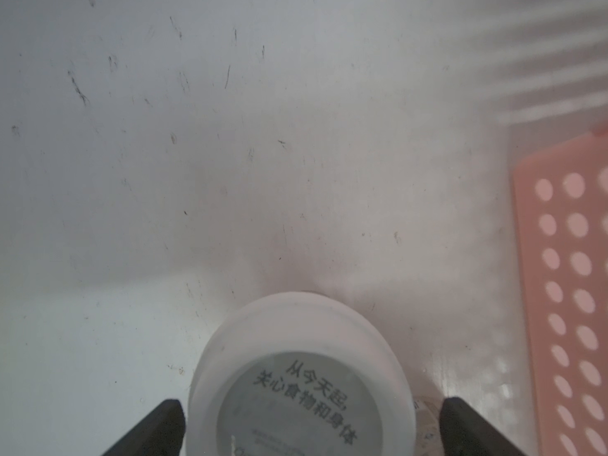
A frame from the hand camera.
Query: the depth at the basket at (599, 283) (millimeters)? Leave out the unit.
Result: 109
Query: Distance of point (533, 106) from the lens (millimeters)? Leave out the unit.
Result: 150
Query: At what distance from the camera does point (455, 124) appear (millimeters)? Leave out the unit.
Result: 149
Query: Camera-to-point (289, 47) range (millimeters)? Leave out the unit.
Result: 147
